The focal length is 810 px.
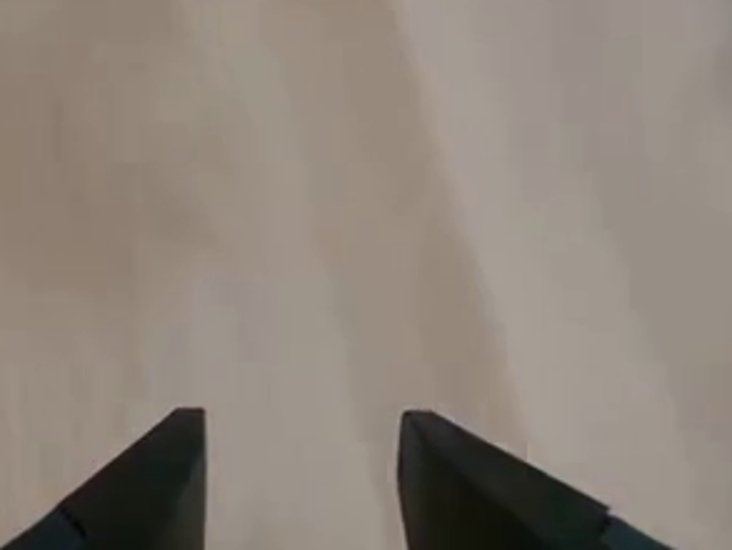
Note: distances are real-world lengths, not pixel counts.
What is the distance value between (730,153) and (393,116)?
120mm

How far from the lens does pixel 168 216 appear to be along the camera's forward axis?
0.795ft

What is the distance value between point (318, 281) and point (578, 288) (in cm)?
8.3

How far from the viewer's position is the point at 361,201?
0.261m

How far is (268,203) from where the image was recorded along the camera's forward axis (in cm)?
25.3

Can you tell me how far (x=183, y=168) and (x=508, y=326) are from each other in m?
0.111

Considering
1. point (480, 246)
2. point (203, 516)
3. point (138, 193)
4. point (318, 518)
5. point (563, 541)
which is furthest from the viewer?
point (480, 246)

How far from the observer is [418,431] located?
0.350ft

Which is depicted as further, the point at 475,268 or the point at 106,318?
the point at 475,268

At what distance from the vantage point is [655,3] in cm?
32.7

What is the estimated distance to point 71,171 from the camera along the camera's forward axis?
24.0 cm

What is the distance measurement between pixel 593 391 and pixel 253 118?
0.443 ft

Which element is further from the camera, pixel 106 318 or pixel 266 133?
pixel 266 133

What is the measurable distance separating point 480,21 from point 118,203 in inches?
5.85

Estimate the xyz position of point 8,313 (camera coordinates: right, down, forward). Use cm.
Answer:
(-10.1, 1.1, 21.8)

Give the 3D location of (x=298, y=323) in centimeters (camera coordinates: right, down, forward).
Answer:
(-2.0, 1.4, 24.0)

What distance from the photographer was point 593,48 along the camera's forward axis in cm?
31.1

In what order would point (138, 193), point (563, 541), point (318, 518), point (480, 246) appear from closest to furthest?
point (563, 541) → point (318, 518) → point (138, 193) → point (480, 246)

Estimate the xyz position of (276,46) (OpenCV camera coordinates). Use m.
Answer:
(-0.031, -0.078, 0.277)

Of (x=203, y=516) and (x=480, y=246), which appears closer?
(x=203, y=516)

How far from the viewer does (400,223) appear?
26.2 cm

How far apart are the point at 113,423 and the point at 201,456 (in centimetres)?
13.3

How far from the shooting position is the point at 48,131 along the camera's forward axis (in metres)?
0.243
